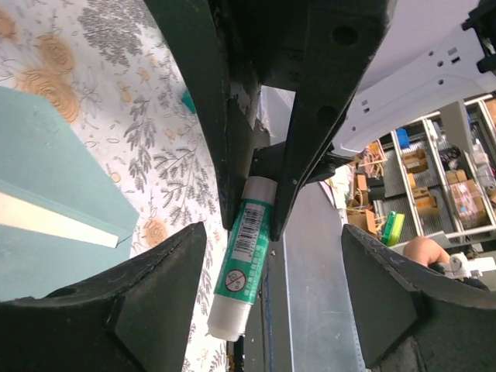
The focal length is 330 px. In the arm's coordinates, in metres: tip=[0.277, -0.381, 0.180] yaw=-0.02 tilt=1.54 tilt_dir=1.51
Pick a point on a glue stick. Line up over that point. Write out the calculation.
Glue stick: pixel (239, 278)
Where the gripper would land: (241, 240)
Gap right in the picture: about 0.006 m
Gap up in the picture: about -0.016 m
Picture right, in the arm's axes = (cos(yaw), sin(yaw)) = (cos(-0.02), sin(-0.02)) = (1.000, -0.020)
Picture up, in the arm's axes = (-sin(yaw), cos(yaw)) = (0.020, 1.000)
Move = gap right * picture right + gap up * picture up = 0.006 * (1.000, -0.020) + (-0.016) * (0.020, 1.000) = (0.006, -0.016) m
Target = tip + move = (0.277, -0.381) + (0.006, -0.016) = (0.283, -0.397) m
Length of the move = sqrt(0.006^2 + (-0.016)^2) = 0.017 m
Already lined up (within 0.02 m)? 0.017 < 0.02, so yes
